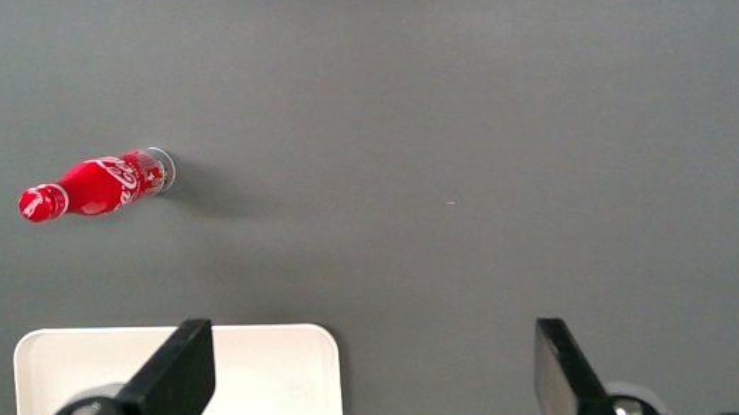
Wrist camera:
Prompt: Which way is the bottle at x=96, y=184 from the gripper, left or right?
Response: left

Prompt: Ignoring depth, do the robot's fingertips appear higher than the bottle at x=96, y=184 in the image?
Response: no

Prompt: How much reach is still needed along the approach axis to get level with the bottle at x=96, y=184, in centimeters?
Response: 32.5 cm

